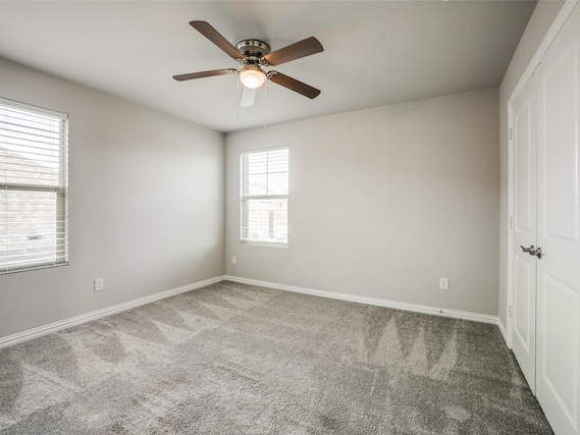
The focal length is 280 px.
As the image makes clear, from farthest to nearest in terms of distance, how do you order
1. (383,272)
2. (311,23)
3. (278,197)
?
(278,197) → (383,272) → (311,23)

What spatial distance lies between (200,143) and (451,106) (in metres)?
3.36

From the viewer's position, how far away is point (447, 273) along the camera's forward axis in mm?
3186

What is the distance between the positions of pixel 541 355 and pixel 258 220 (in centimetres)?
354

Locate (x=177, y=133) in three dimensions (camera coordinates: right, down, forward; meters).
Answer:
(-1.58, -1.17, 3.94)

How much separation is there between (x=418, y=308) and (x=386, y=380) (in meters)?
1.58

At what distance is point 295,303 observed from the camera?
363 cm

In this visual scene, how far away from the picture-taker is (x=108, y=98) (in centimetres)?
312

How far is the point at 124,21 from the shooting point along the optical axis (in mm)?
1921

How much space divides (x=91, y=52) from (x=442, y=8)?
2645mm

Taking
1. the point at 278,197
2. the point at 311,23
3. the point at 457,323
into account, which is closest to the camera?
the point at 311,23

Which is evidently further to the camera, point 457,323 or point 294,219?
point 294,219

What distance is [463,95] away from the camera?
10.1 feet

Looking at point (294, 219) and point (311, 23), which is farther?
point (294, 219)

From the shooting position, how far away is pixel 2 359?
2.21 meters

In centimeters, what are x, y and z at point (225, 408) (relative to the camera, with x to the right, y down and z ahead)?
(-39, 115, 169)

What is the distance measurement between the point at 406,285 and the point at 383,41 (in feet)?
8.50

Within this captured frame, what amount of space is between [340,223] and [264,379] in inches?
89.0

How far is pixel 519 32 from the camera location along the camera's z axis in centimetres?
202

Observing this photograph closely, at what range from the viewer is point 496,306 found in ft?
9.73

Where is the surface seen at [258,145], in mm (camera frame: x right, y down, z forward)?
(-498, -1131, 4404)

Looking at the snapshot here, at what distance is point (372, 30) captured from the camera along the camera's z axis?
2016mm

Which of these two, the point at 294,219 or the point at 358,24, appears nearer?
the point at 358,24
